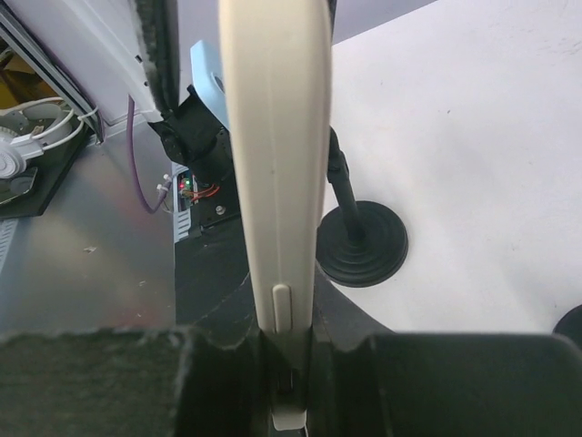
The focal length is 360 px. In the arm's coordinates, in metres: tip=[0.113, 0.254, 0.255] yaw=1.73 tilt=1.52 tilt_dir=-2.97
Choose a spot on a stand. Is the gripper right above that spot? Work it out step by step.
Stand: at (362, 238)
Where the gripper would land: (366, 386)
Offset right in the picture ≈ 0.016 m
Offset up in the picture ≈ 0.153 m
Picture right, in the arm's axes = (cos(yaw), sin(yaw)) = (cos(1.73), sin(1.73)) = (-0.159, 0.987)
Picture up, in the arm's axes = (-sin(yaw), cos(yaw)) = (-0.987, -0.159)
Move = offset right × picture right + offset up × picture up = 0.016 × (-0.159, 0.987) + 0.153 × (-0.987, -0.159) = (-0.154, -0.009) m
Target = tip + move = (0.113, 0.254) + (-0.154, -0.009) = (-0.041, 0.245) m
Length of the move = √((-0.154)² + (-0.009)²) = 0.154 m
Lined up (within 0.02 m)? 0.154 ≥ 0.02, so no
